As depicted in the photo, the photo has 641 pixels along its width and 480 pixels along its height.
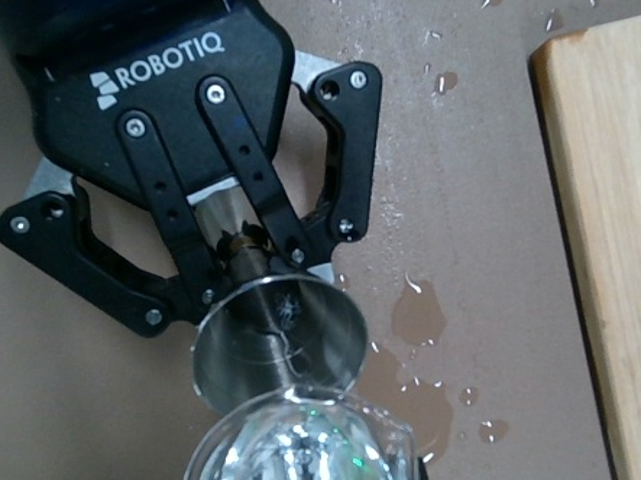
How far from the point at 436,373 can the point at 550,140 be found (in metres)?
0.119

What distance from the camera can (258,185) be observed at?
0.580 ft

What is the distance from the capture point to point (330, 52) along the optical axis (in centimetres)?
25.3

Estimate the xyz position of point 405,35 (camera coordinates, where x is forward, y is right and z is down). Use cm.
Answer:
(25.3, 3.8, -9.1)

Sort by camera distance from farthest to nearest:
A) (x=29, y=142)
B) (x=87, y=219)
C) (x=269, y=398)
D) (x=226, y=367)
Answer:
1. (x=29, y=142)
2. (x=87, y=219)
3. (x=226, y=367)
4. (x=269, y=398)

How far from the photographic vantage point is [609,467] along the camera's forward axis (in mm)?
265

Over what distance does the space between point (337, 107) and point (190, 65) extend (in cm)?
4.6

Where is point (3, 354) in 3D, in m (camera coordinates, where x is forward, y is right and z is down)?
(0.255, -0.141, 0.052)

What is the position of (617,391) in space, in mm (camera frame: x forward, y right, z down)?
(242, 135, 69)

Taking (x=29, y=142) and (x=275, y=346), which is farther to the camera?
(x=29, y=142)

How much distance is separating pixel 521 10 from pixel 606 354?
16.0 centimetres

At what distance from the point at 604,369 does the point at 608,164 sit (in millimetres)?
94

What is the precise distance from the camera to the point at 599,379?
0.252 metres

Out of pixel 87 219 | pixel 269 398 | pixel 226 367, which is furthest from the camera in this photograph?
pixel 87 219

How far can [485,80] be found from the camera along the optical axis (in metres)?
0.254

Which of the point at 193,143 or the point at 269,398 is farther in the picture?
the point at 193,143

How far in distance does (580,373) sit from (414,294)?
9.1 cm

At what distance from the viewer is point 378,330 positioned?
257mm

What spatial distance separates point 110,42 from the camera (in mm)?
164

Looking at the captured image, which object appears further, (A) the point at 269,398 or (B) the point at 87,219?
(B) the point at 87,219

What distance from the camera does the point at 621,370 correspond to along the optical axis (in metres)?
0.242

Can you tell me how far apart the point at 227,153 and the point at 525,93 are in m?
0.151

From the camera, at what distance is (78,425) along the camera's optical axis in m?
0.256
